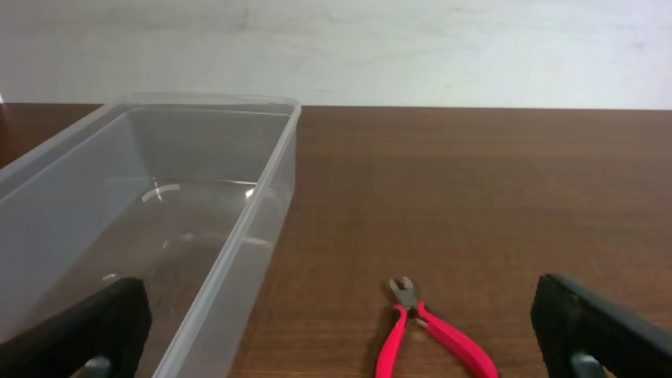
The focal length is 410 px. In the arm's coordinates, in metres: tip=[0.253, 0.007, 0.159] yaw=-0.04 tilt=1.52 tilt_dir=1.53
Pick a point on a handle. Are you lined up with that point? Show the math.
Handle: pixel (458, 342)
Where the gripper would land if lowered vertically: below the picture
Gap right in the picture: about 0.078 m
Gap up in the picture: about 0.106 m
Picture right, in the arm's axes = (cos(yaw), sin(yaw)) = (cos(-0.04), sin(-0.04)) = (0.999, -0.040)
Picture up, in the arm's axes = (-sin(yaw), cos(yaw)) = (0.040, 0.999)
Move = gap right * picture right + gap up * picture up = 0.078 * (0.999, -0.040) + 0.106 * (0.040, 0.999) = (0.082, 0.103) m
Target = tip + move = (0.253, 0.007) + (0.082, 0.103) = (0.335, 0.110) m
Length of the move = sqrt(0.082^2 + 0.103^2) = 0.132 m
Lined up (within 0.02 m)? 0.132 >= 0.02, so no
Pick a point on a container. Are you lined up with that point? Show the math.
Container: pixel (147, 198)
Where the gripper would land if lowered vertically: below the picture
Gap right in the picture: about -0.204 m
Gap up in the picture: about 0.278 m
Picture right, in the arm's axes = (cos(yaw), sin(yaw)) = (cos(-0.04), sin(-0.04)) = (0.999, -0.040)
Picture up, in the arm's axes = (-sin(yaw), cos(yaw)) = (0.040, 0.999)
Move = gap right * picture right + gap up * picture up = -0.204 * (0.999, -0.040) + 0.278 * (0.040, 0.999) = (-0.193, 0.286) m
Target = tip + move = (0.253, 0.007) + (-0.193, 0.286) = (0.060, 0.293) m
Length of the move = sqrt((-0.193)^2 + 0.286^2) = 0.345 m
Lined up (within 0.02 m)? 0.345 >= 0.02, so no
